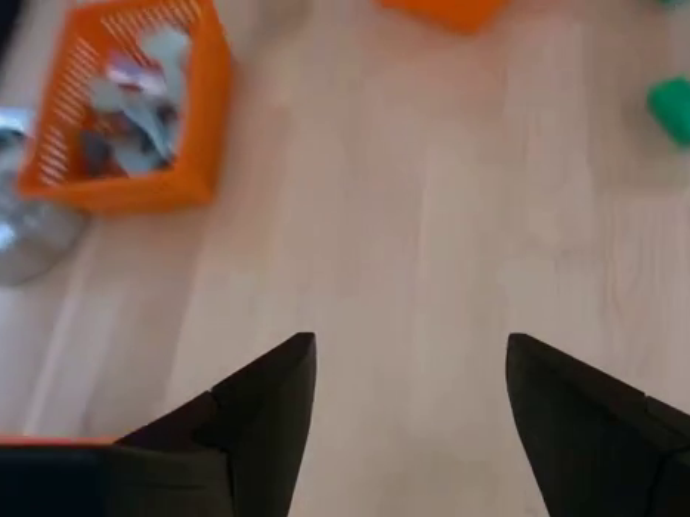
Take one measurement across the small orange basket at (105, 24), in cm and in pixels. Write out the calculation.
Real span ≈ 11.8 cm
Opposite edges: (46, 91), (226, 117)
Span in the image = √((226 − 46)² + (117 − 91)²) = 182 px
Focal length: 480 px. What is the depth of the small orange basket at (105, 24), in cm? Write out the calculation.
Distance = focal length × real span / span in the image = 480 × 11.8 / 182 = 31.1 cm
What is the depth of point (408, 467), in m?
0.239
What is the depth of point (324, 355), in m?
0.268
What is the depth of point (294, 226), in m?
0.301
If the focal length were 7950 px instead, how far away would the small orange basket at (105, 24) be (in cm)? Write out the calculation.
Distance = focal length × real span / span in the image = 7950 × 11.8 / 182 = 515.4 cm
